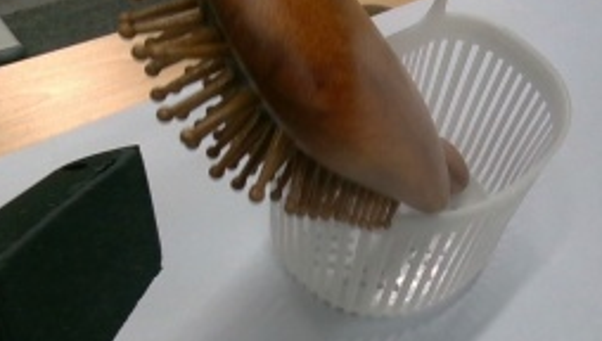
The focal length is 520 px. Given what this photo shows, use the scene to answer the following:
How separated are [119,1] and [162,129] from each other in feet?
4.499

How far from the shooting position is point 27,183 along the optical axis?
0.926 ft

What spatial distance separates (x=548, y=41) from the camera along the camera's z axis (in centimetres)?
41.8

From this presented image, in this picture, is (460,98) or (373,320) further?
(460,98)

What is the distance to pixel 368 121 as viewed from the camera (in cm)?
9.1

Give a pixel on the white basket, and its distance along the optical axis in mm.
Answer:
[487,117], 266 mm

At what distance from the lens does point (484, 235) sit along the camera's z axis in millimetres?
207

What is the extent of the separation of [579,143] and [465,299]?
0.163 meters

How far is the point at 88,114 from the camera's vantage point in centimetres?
34.6

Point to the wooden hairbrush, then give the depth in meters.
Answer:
(309,60), 0.082 meters

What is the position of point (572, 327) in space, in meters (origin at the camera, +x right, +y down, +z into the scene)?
(0.138, 0.080, 0.241)

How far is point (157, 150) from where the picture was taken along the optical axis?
0.999ft

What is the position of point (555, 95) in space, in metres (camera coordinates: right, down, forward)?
(0.114, -0.034, 0.220)

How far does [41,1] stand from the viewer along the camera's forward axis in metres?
1.505

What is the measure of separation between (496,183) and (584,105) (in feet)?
0.491

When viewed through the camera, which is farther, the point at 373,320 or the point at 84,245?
the point at 373,320

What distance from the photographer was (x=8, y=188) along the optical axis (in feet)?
0.918

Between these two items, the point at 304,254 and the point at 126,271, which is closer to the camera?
the point at 126,271

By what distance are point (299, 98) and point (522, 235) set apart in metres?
0.238
